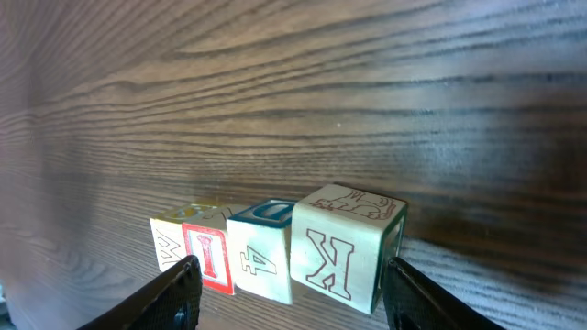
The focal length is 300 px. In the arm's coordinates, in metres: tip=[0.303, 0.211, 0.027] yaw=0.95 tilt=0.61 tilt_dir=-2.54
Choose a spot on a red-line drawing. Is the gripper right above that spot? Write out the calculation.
Red-line drawing: at (373, 206)
Spot straight below the gripper: (303, 261)
Error right in the image ≈ 0.017 m
Error up in the image ≈ 0.019 m
Image right, in the arm's axes = (cos(yaw), sin(yaw)) = (cos(0.95), sin(0.95)) = (0.582, 0.813)
Image up, in the arm's axes = (-sin(yaw), cos(yaw)) = (-0.813, 0.582)
Move = error right × image right + error up × image up = 0.017 × (0.582, 0.813) + 0.019 × (-0.813, 0.582) = (-0.006, 0.025) m
Target = tip + move = (0.303, 0.211) + (-0.006, 0.025) = (0.297, 0.236) m
Distance to move = √((-0.006)² + 0.025²) = 0.026 m
Lined up (within 0.02 m)? 0.026 ≥ 0.02, so no
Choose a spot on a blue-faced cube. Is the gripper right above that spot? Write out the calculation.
Blue-faced cube: at (260, 227)
Spot straight below the gripper: (303, 261)
Error right in the image ≈ -0.019 m
Error up in the image ≈ 0.007 m
Image right, in the arm's axes = (cos(yaw), sin(yaw)) = (cos(0.95), sin(0.95)) = (0.582, 0.813)
Image up, in the arm's axes = (-sin(yaw), cos(yaw)) = (-0.813, 0.582)
Move = error right × image right + error up × image up = -0.019 × (0.582, 0.813) + 0.007 × (-0.813, 0.582) = (-0.017, -0.011) m
Target = tip + move = (0.303, 0.211) + (-0.017, -0.011) = (0.286, 0.200) m
Distance to move = √((-0.017)² + (-0.011)²) = 0.02025 m
Lined up (within 0.02 m)? 0.02025 ≥ 0.02, so no
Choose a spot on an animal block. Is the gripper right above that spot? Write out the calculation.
Animal block: at (347, 225)
Spot straight below the gripper: (303, 261)
Error right in the image ≈ 0.015 m
Error up in the image ≈ 0.017 m
Image right, in the arm's axes = (cos(yaw), sin(yaw)) = (cos(0.95), sin(0.95)) = (0.582, 0.813)
Image up, in the arm's axes = (-sin(yaw), cos(yaw)) = (-0.813, 0.582)
Move = error right × image right + error up × image up = 0.015 × (0.582, 0.813) + 0.017 × (-0.813, 0.582) = (-0.005, 0.022) m
Target = tip + move = (0.303, 0.211) + (-0.005, 0.022) = (0.298, 0.233) m
Distance to move = √((-0.005)² + 0.022²) = 0.023 m
Lined up (within 0.02 m)? 0.023 ≥ 0.02, so no
